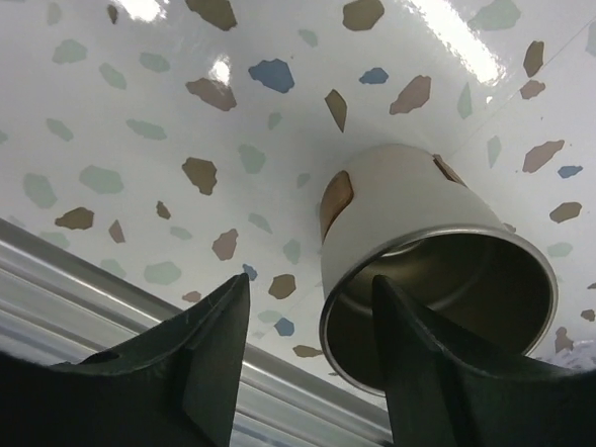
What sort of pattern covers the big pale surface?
scattered brown, green and blue terrazzo-like chips
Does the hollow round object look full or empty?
empty
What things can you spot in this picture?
a cup, metal railing, a pale surface and black gripper fingers
How much distance lies between the aluminium rail at (83, 280) and pixel (134, 211), point to point (millimeters)? Answer in a sentence.
From the aluminium rail at (83, 280) to pixel (134, 211) it is 55 millimetres.
From the camera's point of view, which is nearer: pixel (134, 211) or pixel (431, 162)? Answer in a sentence.
Looking at pixel (134, 211) and pixel (431, 162), what sits nearer the lens is pixel (431, 162).
Under 390 millimetres from the camera, the aluminium rail at (83, 280)?
Yes.
